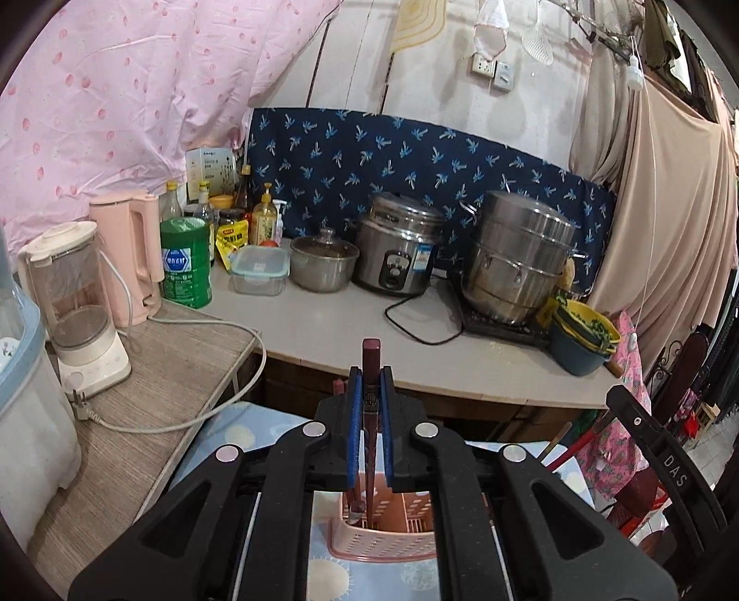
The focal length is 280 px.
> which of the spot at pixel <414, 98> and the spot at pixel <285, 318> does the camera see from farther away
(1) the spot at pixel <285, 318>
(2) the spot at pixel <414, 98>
2
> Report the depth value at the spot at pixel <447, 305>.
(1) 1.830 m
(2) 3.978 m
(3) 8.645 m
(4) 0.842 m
4
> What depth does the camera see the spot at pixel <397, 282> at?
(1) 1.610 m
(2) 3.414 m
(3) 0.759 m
3
